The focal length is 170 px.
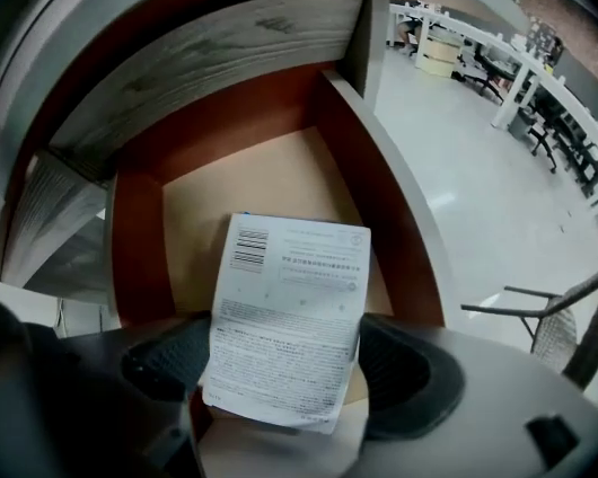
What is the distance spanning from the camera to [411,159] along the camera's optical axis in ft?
0.756

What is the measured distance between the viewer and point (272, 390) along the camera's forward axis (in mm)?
76

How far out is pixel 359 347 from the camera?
0.083 metres

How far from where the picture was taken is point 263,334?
8.3 cm

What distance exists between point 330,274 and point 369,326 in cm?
3.2

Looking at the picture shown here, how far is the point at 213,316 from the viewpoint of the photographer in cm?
8.6

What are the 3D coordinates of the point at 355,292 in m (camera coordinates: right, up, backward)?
(0.030, -0.028, -0.086)

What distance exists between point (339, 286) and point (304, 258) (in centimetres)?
2.4

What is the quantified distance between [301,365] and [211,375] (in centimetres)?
5.6

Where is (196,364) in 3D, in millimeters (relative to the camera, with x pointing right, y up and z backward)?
(-51, -66, -67)

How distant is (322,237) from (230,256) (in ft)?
0.174

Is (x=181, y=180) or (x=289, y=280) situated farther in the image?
(x=181, y=180)

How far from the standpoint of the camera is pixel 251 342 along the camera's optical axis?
83 mm

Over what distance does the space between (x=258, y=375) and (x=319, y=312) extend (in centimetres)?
5.0

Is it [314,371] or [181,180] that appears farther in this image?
[181,180]

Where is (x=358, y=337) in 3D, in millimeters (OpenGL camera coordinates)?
(32, -52, -82)

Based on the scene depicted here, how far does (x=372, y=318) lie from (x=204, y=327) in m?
0.088

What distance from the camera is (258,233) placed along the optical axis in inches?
3.72

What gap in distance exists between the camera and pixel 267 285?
0.290 ft

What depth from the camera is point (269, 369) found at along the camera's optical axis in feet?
0.259
